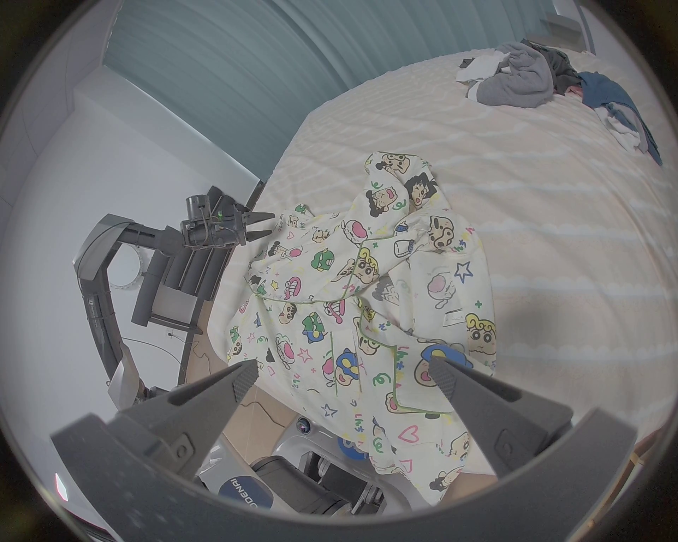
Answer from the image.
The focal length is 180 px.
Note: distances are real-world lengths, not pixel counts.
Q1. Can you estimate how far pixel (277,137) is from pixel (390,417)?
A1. My estimate is 2198 millimetres.

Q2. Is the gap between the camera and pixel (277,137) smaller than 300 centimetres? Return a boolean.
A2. true

